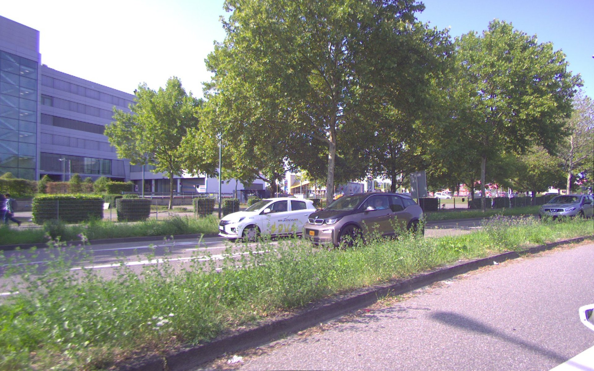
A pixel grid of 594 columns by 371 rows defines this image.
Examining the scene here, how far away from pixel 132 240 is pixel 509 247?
11.0m

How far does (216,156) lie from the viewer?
2536cm

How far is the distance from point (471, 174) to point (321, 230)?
38.5 m

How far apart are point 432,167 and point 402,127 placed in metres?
9.22

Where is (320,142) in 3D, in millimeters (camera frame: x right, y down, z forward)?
(1779, -3590, 25253)

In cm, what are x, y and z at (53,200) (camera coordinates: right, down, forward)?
(-1383, 68, 1715)

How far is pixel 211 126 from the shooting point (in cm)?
1685

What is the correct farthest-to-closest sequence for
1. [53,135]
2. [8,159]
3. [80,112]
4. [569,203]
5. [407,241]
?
1. [80,112]
2. [53,135]
3. [8,159]
4. [569,203]
5. [407,241]

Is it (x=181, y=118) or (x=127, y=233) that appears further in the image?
(x=181, y=118)

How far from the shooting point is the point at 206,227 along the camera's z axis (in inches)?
476

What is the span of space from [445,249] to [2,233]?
40.7ft

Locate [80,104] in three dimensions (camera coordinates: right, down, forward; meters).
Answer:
(-47.45, -17.44, 66.08)

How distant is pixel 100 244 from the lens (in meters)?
9.50

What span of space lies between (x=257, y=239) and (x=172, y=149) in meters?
22.9

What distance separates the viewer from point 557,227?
32.9 feet

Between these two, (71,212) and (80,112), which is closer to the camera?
(71,212)

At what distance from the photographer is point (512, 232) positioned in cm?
848

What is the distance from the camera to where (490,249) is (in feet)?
22.3

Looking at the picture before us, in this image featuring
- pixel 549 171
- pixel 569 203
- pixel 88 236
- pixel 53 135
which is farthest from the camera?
pixel 53 135

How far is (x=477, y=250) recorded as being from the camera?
6620 mm

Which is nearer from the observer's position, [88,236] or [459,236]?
[459,236]

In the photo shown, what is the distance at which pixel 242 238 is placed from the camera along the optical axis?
10595 millimetres

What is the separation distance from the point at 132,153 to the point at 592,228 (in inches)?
1407
